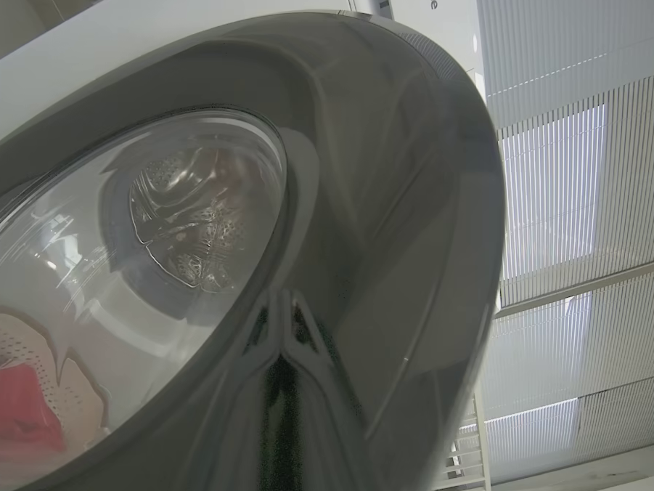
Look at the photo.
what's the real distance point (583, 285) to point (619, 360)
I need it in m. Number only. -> 0.68
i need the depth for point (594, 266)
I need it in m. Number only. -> 1.86
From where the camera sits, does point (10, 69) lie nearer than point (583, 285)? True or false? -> true
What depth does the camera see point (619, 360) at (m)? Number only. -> 2.17
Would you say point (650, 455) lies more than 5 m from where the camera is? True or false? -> false
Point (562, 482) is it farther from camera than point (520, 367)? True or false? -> true
